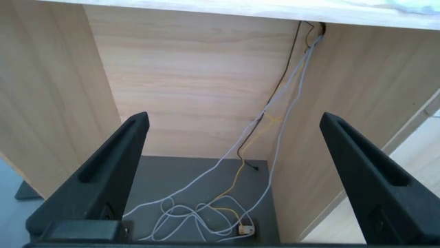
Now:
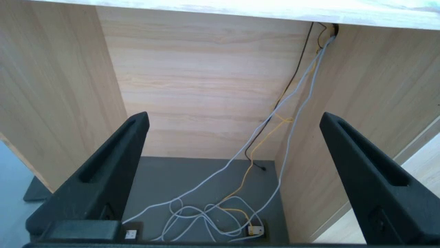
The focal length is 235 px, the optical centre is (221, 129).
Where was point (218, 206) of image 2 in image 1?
[210, 205]
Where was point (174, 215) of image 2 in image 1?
[165, 214]
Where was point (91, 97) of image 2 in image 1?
[78, 95]
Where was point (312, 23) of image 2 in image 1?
[300, 22]
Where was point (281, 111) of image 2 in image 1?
[271, 110]
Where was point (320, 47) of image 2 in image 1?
[308, 47]
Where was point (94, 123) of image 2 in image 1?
[82, 121]
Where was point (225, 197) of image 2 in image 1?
[217, 196]
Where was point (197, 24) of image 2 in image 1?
[186, 23]
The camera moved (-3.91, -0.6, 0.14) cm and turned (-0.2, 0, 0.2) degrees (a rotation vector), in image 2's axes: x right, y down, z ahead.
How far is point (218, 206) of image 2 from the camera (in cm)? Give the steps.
Same point in image 1: (210, 205)
Lens distortion: small
Without the rotation = (210, 205) rotated by (0.2, 0, -0.2) degrees = (210, 204)
Disparity in x = 210 - 218 = -8 px, too small to triangulate
Depth ≈ 109.2 cm
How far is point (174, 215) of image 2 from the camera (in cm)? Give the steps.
Same point in image 1: (165, 214)
Lens distortion: small
Without the rotation = (165, 214) rotated by (0.2, 0, -0.2) degrees = (165, 213)
Disparity in x = 165 - 174 = -9 px, too small to triangulate
Depth ≈ 105.4 cm
